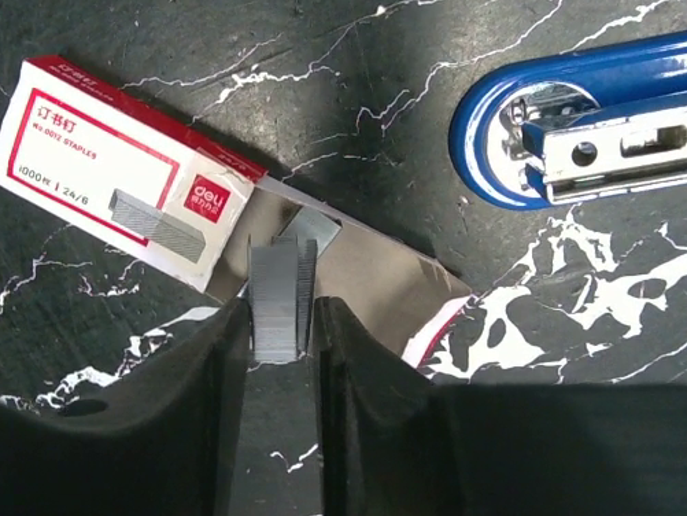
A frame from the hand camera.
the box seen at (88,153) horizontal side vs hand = Left
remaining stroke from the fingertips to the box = 3cm
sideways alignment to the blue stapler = Right by 7cm
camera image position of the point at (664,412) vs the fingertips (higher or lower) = Lower
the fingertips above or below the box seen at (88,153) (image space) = Below
